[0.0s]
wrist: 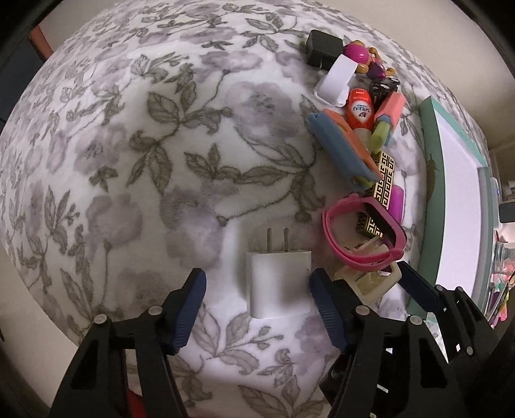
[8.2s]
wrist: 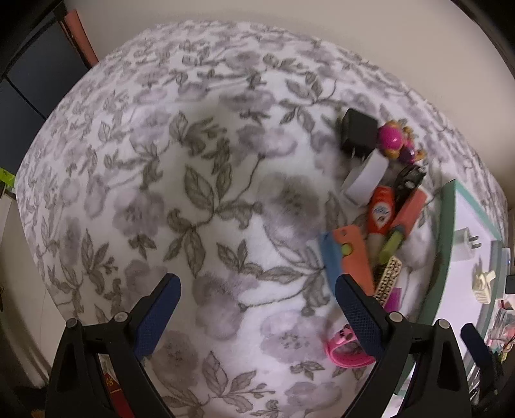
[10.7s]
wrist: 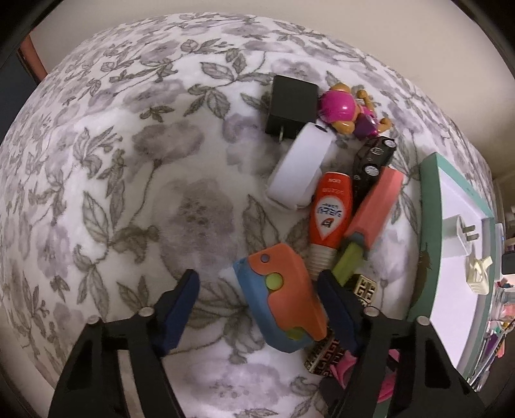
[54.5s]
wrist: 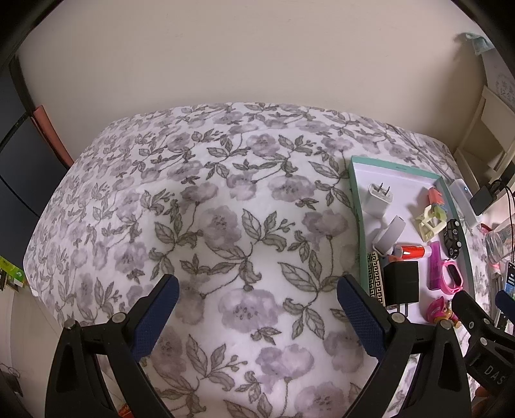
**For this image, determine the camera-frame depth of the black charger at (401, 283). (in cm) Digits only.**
17.3

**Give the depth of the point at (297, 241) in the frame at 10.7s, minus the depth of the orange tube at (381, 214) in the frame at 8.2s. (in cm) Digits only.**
-4.7

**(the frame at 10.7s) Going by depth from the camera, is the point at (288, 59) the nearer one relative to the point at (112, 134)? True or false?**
False.

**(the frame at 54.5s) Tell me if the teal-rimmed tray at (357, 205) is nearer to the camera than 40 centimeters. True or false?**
True.

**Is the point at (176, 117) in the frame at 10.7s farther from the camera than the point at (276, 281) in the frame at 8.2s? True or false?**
False.

